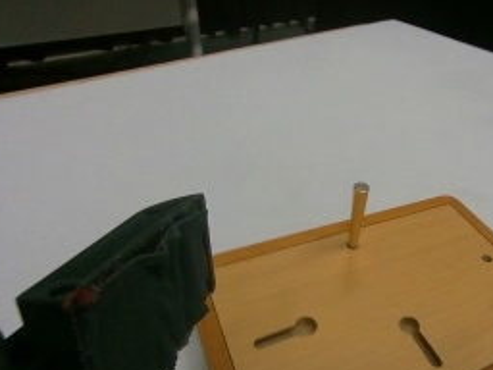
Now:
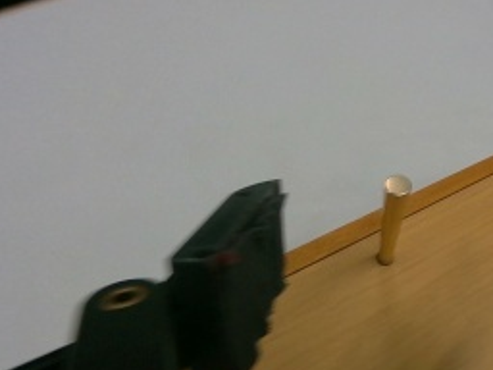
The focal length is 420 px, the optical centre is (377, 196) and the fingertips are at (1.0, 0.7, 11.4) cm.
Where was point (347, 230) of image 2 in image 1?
[330, 227]
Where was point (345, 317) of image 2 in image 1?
[321, 273]
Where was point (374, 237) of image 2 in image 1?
[346, 233]
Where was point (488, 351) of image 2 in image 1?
[411, 301]
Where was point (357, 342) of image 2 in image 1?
[326, 286]
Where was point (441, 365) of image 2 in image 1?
[378, 305]
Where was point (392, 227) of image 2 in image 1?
[357, 219]
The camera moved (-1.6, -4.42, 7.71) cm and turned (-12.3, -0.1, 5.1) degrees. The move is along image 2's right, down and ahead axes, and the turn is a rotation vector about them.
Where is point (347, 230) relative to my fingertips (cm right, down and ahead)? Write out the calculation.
Match in image 1: (330, 227)
Lens distortion: small
With the camera's turn undone = (330, 227) rotated by (12.3, 0.1, -5.1) degrees = (329, 141)
Shift in y = 141 - 230 = -89 px
Pixels from centre = 141 - 196 = -55 px
Depth = (focal length · move down - pixels from centre · move ahead) / shift = (420 · (-4.42) - (-55) · 7.71) / (-89) = (-1856.4 - (-424.05)) / (-89) = -1432.35 / (-89) = 16.1 cm
Right of the camera = (x - centre x) · depth / focal length = (347 - 377) · 16.1 / 420 = -1.2 cm
Down from the camera = (y - centre y) · depth / focal length = (230 - 196) · 16.1 / 420 = 1.3 cm
Offset = (right, down, depth) - fingertips = (-1.2, 1.3, 16.1) - (1.0, 0.7, 11.4) = (-2.2, 0.6, 4.7) cm
If I closed now, would that point be between the fingertips? no
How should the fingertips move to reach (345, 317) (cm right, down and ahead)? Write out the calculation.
Match in image 1: (321, 273)
Lens distortion: small
With the camera's turn undone = (321, 273) rotated by (12.3, 0.1, -5.1) degrees = (326, 187)
Shift in y = 187 - 317 = -130 px
Pixels from centre = 187 - 196 = -9 px
Depth = (focal length · move down - pixels from centre · move ahead) / shift = (420 · (-4.42) - (-9) · 7.71) / (-130) = (-1856.4 - (-69.39)) / (-130) = -1787.01 / (-130) = 13.7 cm
Right of the camera = (x - centre x) · depth / focal length = (345 - 377) · 13.7 / 420 = -1.0 cm
Down from the camera = (y - centre y) · depth / focal length = (317 - 196) · 13.7 / 420 = 3.9 cm
Offset = (right, down, depth) - fingertips = (-1.0, 3.9, 13.7) - (1.0, 0.7, 11.4) = (-2.0, 3.2, 2.3) cm
If I closed now, would that point be between the fingertips? no
